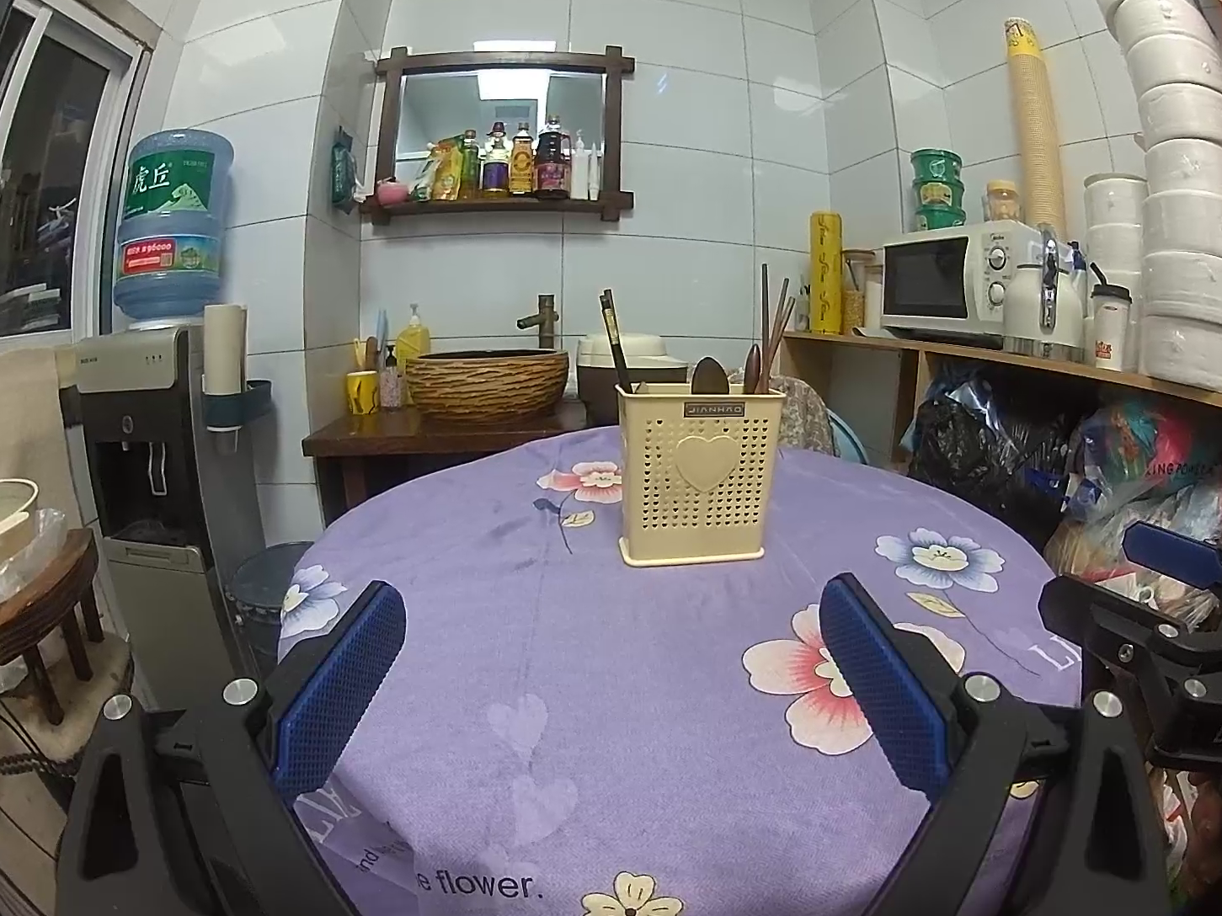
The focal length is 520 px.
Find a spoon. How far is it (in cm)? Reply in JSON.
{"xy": [712, 380], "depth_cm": 42.7}
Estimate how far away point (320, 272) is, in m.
1.008
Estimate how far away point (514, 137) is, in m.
1.247
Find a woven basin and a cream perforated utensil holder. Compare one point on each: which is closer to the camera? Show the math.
Woven basin: pixel (501, 384), depth ~ 102.4 cm
Cream perforated utensil holder: pixel (697, 456), depth ~ 42.8 cm
Compare the depths: 42.8 < 102.4
Closer: cream perforated utensil holder
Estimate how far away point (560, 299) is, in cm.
142.5
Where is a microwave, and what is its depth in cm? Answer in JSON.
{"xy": [946, 281], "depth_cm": 94.9}
